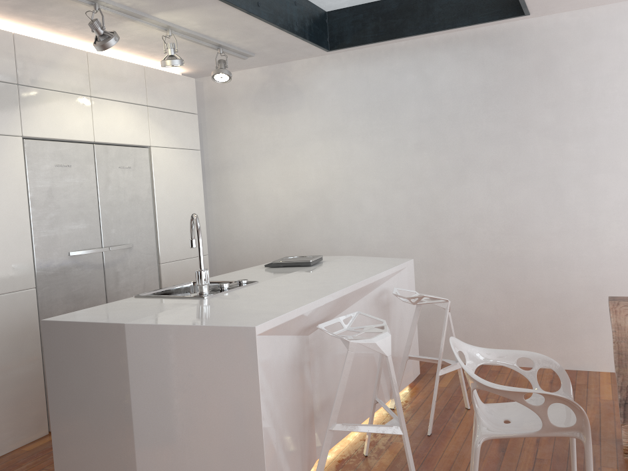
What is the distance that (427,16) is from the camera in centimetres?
431

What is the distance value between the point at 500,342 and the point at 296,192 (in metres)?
2.04

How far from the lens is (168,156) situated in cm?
475

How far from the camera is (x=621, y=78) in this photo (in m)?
3.93

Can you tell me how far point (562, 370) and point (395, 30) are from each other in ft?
9.33

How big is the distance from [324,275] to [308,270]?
24 cm

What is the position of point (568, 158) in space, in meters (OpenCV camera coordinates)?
(1.78, -0.54, 4.11)

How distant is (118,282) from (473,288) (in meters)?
2.62

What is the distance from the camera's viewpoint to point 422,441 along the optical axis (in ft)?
10.5

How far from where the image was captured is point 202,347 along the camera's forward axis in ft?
7.43

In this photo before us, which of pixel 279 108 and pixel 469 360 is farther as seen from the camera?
pixel 279 108

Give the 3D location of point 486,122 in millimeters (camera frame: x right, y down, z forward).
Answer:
(1268, -828, 4325)

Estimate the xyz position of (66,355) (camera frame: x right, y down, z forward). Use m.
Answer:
(-1.02, 0.50, 2.45)

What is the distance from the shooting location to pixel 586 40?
3997 mm

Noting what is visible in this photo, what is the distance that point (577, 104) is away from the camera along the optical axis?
405 cm

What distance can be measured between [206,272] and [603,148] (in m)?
2.85

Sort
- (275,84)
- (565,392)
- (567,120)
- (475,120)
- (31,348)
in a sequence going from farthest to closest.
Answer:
(275,84) → (475,120) → (567,120) → (31,348) → (565,392)

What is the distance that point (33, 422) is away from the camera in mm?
3562

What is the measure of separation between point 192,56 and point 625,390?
12.8 feet

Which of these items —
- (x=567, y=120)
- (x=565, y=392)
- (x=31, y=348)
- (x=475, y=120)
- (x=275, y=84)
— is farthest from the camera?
(x=275, y=84)

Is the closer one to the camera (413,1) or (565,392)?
(565,392)

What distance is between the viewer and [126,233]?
4315 mm

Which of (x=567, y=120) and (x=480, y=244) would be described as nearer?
(x=567, y=120)
